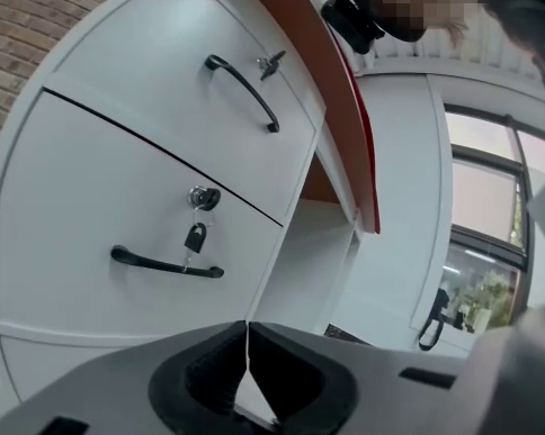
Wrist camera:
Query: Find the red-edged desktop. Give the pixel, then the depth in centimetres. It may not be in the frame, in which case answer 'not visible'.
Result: (337, 98), 29.8 centimeters
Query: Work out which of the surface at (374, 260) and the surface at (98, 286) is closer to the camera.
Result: The surface at (98, 286) is nearer the lens.
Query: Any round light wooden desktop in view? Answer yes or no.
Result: no
